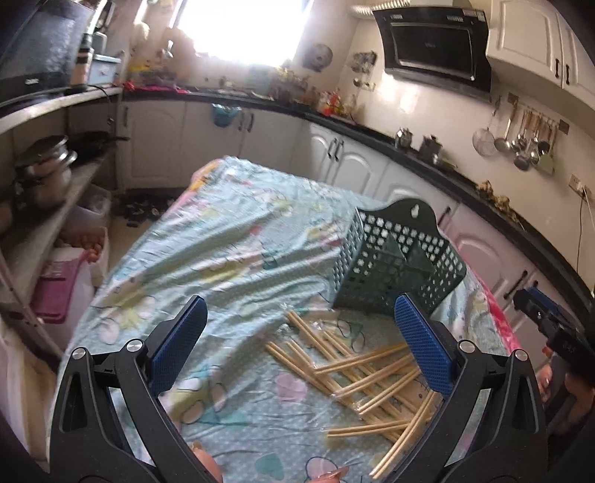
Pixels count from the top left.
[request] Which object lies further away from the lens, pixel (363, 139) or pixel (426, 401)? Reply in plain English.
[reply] Probably pixel (363, 139).
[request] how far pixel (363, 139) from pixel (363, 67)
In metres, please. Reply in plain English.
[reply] They're about 1.203 m apart.
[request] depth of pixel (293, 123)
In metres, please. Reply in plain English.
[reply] It's roughly 1.475 m from the lens.
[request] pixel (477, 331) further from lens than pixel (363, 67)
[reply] no
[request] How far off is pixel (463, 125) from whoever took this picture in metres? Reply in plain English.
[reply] Maybe 1.006 m.
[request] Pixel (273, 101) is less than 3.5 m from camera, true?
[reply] yes
